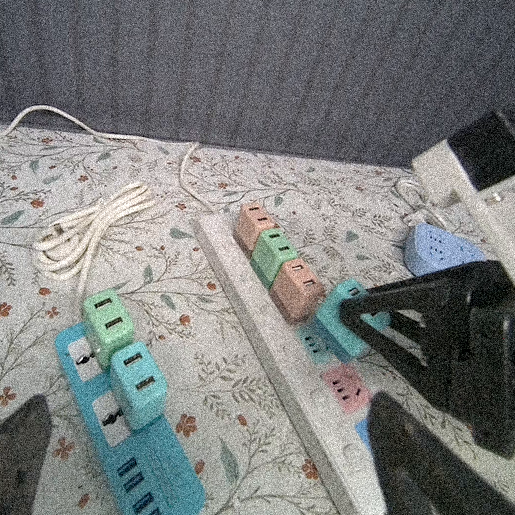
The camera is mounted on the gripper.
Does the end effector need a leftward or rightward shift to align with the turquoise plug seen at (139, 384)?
Left
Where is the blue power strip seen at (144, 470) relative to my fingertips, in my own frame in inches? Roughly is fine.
Left 2 inches, down 6 inches, forward 3 inches
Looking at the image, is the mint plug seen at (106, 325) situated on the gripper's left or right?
Left
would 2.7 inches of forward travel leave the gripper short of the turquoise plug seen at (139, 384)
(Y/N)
Y
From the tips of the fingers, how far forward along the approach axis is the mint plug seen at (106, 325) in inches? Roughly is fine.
5 inches
